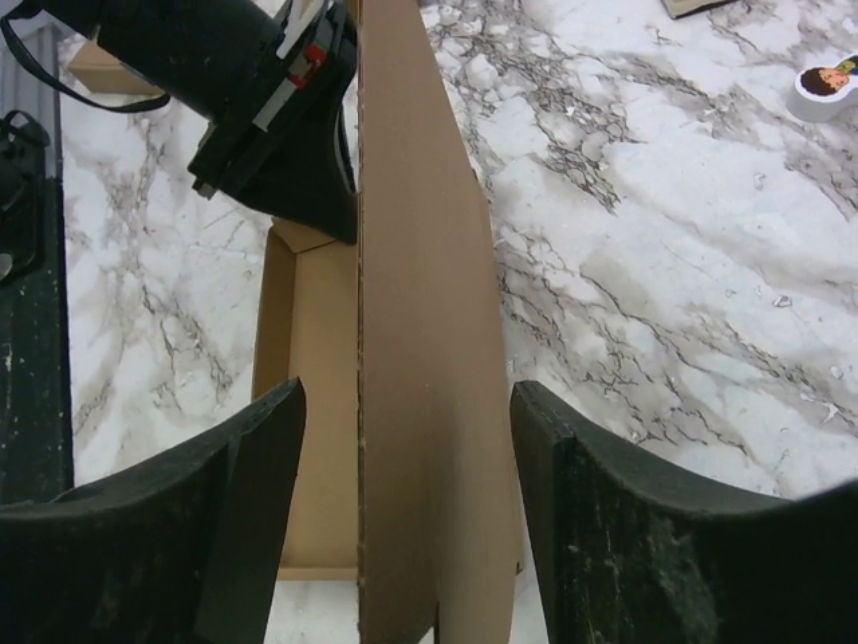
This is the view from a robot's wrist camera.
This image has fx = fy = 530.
Operator: By how much, and which way, is the small cartoon-figure sticker off to the side of the gripper? Reply in plain English.
Robot: In the left-right direction, the small cartoon-figure sticker is displaced from the claw by 23.6 centimeters right.
Operator: What advance is still needed to bring the fingertips level with the small cartoon-figure sticker? Reply in plain English.
Robot: Along the tool axis, the small cartoon-figure sticker sits beyond the tool tip by 21.7 centimeters.
